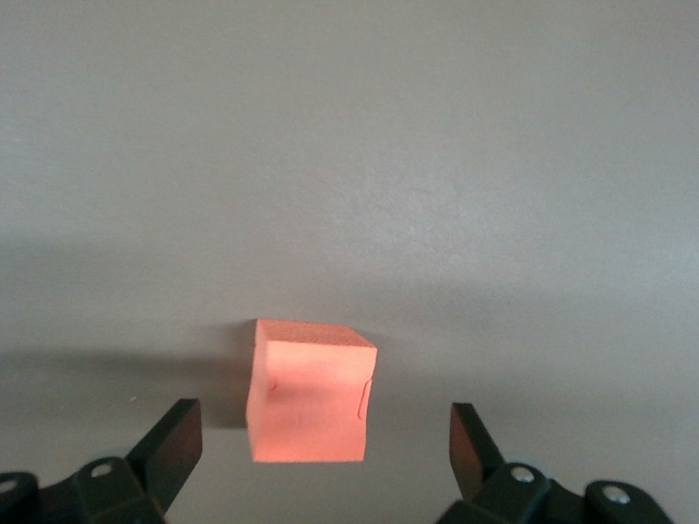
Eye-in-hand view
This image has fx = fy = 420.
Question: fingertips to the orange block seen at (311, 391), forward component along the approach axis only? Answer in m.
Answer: 0.046

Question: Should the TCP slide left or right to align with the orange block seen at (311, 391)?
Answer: left

